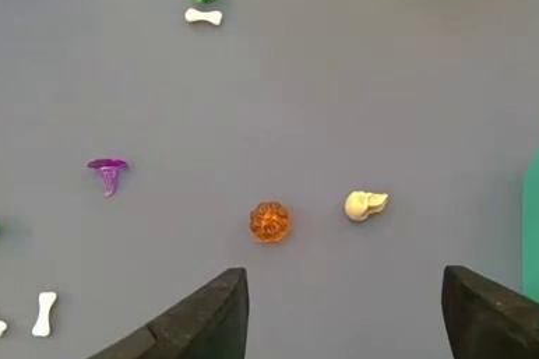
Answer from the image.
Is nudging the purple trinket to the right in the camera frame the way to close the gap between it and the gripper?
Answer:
yes
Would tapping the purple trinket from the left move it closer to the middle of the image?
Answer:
yes
